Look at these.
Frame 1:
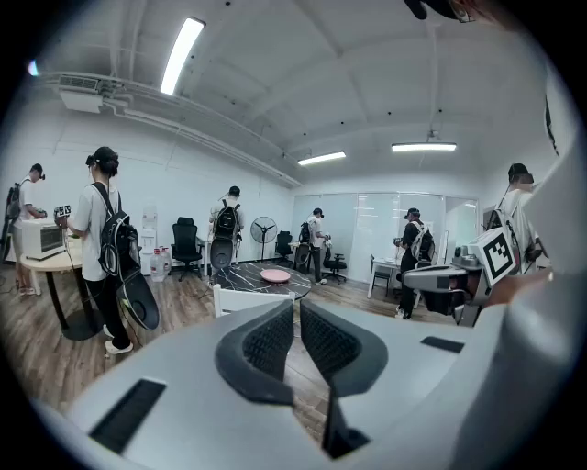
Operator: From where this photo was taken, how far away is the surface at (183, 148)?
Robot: It's about 2.19 m away.
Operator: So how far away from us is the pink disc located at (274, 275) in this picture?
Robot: It's 1.15 m away.
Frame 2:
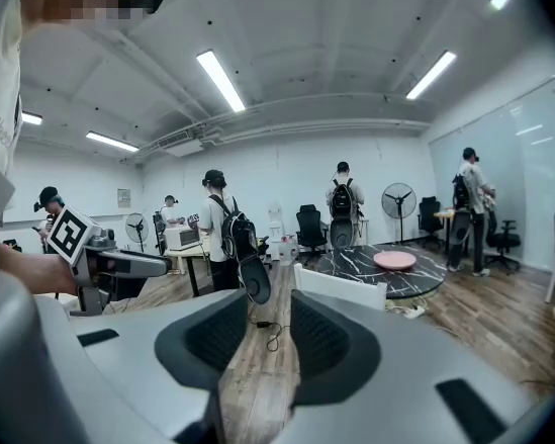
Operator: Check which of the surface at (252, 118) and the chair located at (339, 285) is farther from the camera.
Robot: I'd go with the surface at (252, 118).
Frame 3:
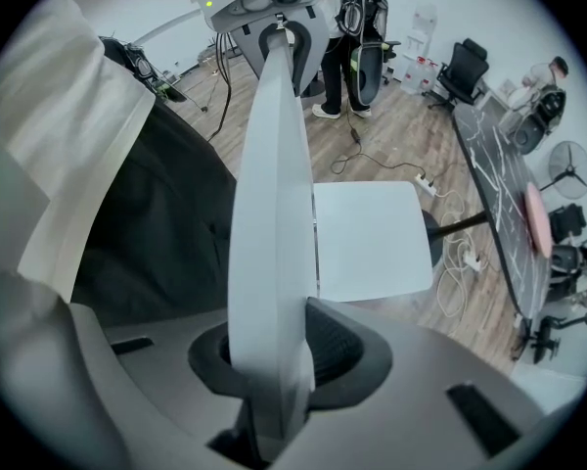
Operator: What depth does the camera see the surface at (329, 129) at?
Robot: It's 1.08 m away.
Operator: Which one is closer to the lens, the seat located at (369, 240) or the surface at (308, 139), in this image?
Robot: It looks like the seat located at (369, 240) is nearer.
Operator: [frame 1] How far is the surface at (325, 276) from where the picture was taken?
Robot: Estimated at 3.32 m.
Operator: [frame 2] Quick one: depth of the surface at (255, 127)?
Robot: The camera is 3.13 m from the surface at (255, 127).
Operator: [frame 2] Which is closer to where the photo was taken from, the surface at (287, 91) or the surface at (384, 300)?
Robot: Going with the surface at (384, 300).
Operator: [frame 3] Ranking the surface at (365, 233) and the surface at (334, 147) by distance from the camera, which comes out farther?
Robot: That would be the surface at (334, 147).
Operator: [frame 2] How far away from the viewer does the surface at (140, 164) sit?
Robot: Somewhere near 3.73 m.
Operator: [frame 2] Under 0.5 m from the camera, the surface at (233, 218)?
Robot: Nope
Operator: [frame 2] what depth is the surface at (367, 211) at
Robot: 3.19 m, roughly.
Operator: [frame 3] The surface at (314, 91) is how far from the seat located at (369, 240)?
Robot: Somewhere around 1.73 m.
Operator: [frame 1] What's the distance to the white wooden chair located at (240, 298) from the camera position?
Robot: The depth is 0.55 m.
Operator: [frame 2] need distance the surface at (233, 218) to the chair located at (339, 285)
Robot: Just about 1.00 m.
